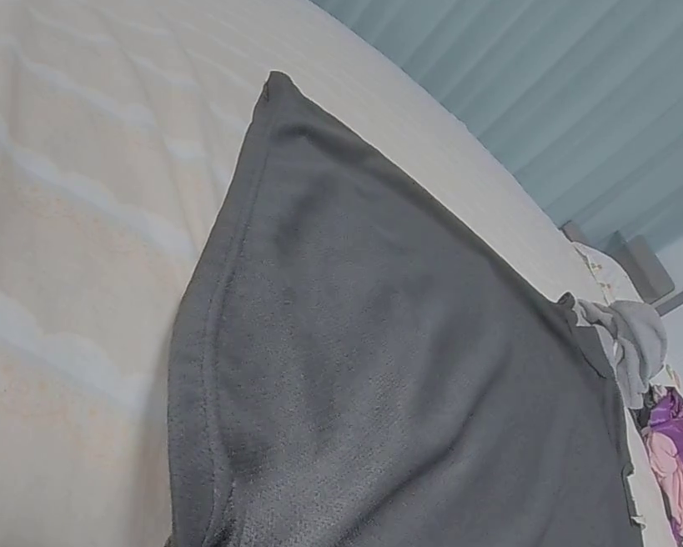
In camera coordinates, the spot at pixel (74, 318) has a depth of 12.4 centimetres.
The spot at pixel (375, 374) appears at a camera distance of 20.9 centimetres.
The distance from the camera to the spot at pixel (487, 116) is 168.7 centimetres.
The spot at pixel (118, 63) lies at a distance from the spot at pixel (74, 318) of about 20.9 centimetres.
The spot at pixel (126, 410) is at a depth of 11.7 centimetres.
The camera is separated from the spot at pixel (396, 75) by 109.7 centimetres.
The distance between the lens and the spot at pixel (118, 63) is 25.7 centimetres.
